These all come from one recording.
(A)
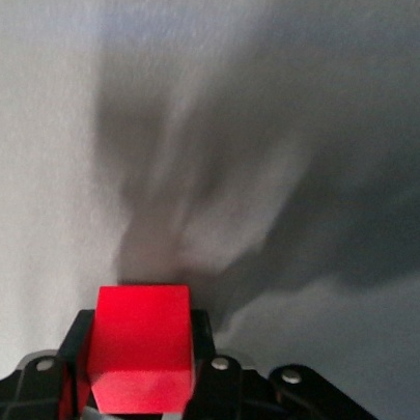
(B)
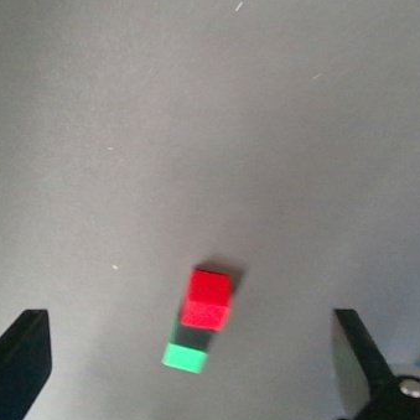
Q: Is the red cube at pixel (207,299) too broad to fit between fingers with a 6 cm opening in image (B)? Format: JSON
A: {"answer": false}
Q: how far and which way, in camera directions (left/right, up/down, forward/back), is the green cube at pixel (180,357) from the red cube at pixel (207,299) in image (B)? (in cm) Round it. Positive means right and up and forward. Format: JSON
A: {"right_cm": -3, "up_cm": -8, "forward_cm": 7}
